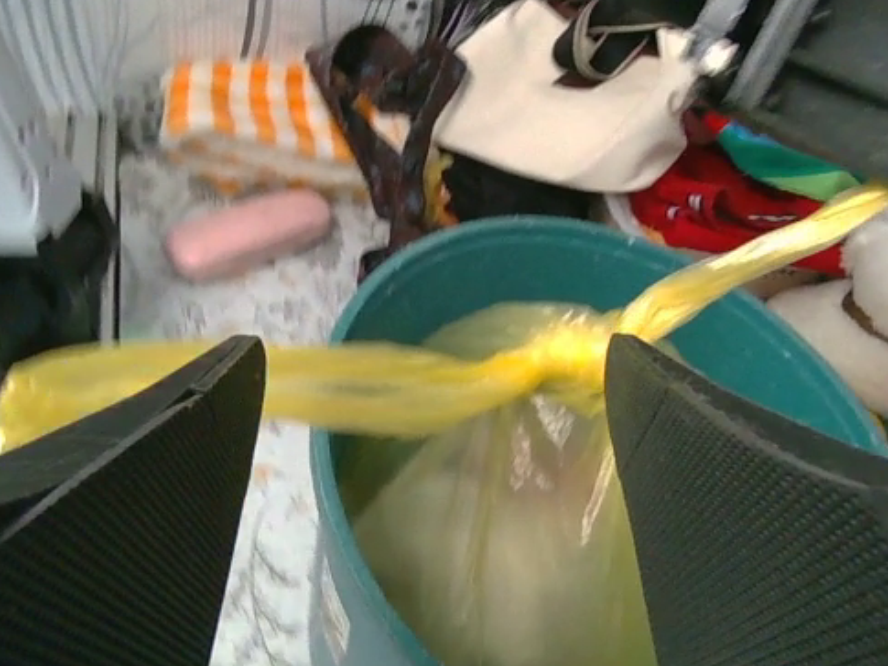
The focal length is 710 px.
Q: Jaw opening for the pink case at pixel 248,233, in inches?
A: I'd put it at 2.5 in.
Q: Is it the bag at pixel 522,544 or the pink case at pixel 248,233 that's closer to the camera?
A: The bag, it seems.
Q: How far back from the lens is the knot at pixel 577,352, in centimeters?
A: About 24.4 cm from the camera.
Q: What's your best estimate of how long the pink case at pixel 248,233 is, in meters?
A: around 0.159 m
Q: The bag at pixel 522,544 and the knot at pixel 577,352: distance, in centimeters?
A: I'd say 6.8 cm.
